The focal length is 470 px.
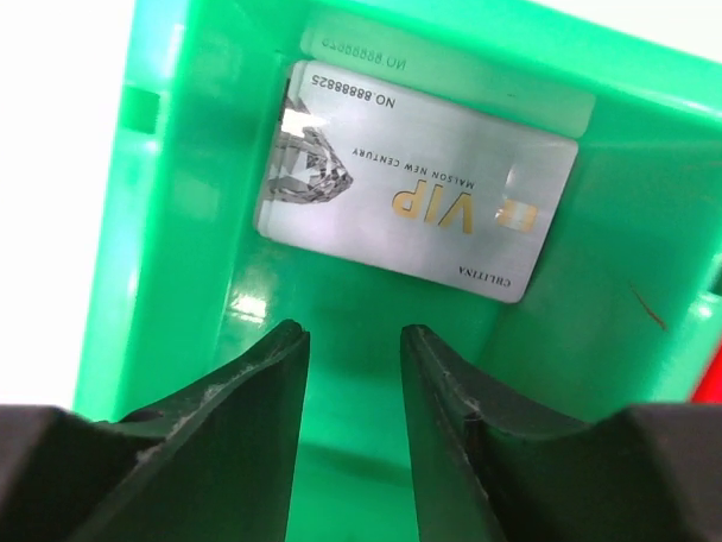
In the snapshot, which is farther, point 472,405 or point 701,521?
point 472,405

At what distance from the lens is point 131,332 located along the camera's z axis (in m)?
0.10

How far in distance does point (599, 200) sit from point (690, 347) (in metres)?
0.05

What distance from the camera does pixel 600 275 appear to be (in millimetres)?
120

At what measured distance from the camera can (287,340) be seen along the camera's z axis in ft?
0.39

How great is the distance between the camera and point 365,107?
13.3cm

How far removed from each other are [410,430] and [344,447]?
6.5 centimetres

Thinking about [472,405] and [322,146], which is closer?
[472,405]

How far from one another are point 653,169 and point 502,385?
0.214 ft

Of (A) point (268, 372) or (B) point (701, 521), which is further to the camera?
(A) point (268, 372)

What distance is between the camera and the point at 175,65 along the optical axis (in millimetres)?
81

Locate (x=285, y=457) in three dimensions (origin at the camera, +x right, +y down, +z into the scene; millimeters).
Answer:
(-17, 43, 107)

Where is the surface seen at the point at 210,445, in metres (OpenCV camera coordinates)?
(-0.019, 0.022, 0.058)

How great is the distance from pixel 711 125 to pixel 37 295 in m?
0.20

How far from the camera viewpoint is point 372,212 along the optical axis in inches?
5.63

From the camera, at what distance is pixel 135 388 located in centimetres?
10.7

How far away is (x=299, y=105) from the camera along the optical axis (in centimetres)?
13.1

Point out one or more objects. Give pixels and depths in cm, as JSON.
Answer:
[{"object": "green bin", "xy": [175, 227], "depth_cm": 10.0}, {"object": "silver VIP card", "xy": [418, 197], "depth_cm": 14.4}]
